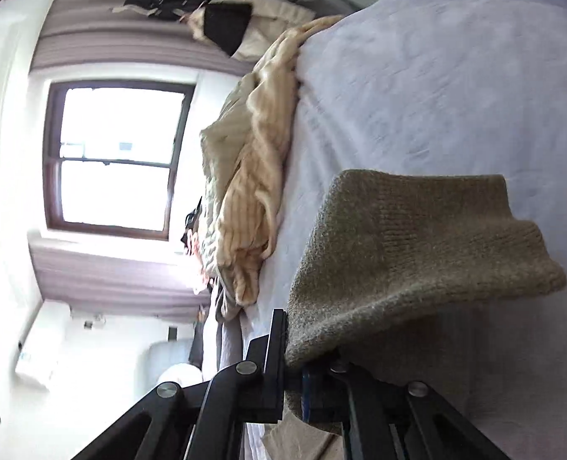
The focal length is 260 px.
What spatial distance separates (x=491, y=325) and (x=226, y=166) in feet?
1.96

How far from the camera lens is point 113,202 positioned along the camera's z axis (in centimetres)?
188.4

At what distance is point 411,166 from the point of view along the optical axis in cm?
20.4

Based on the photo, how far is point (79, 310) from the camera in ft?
6.25

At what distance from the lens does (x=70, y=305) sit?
6.077 feet

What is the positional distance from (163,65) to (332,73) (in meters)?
1.62

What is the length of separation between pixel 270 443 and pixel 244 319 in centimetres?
41.7

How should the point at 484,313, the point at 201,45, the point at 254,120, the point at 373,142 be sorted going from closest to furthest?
the point at 484,313 < the point at 373,142 < the point at 254,120 < the point at 201,45

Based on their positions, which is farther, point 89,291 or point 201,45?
point 89,291

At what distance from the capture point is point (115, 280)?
6.129 ft

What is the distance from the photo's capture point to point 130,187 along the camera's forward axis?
74.08 inches

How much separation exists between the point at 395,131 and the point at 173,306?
2.50 m

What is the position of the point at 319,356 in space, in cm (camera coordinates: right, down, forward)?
(1.2, 4.3, 7.9)

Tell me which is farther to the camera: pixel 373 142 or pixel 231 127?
pixel 231 127

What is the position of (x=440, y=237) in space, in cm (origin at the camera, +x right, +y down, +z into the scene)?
(6.4, 0.2, 9.2)

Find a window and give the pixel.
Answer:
(115,155)

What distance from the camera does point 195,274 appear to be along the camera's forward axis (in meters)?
1.39

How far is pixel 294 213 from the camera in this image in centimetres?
47.3
